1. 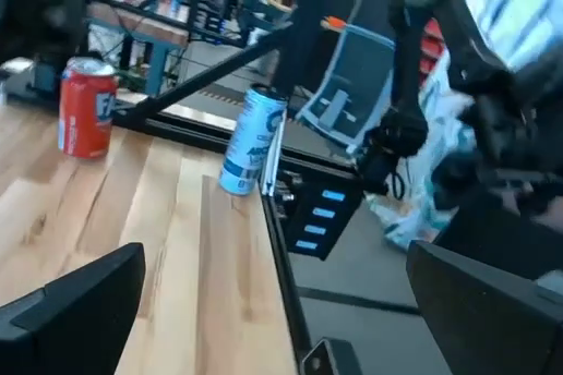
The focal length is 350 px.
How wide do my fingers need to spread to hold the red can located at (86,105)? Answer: Roughly 0.065 meters
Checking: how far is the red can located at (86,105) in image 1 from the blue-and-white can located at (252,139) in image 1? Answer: Roughly 0.218 meters
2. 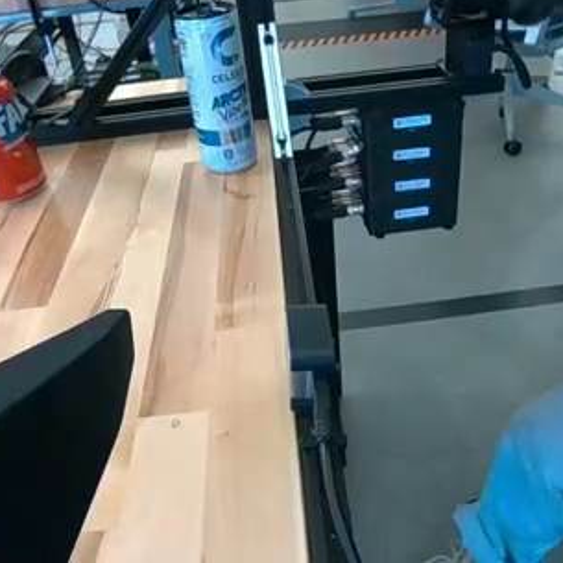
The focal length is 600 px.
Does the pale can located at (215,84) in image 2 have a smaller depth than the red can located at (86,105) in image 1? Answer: No
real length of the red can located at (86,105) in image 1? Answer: Roughly 0.130 meters
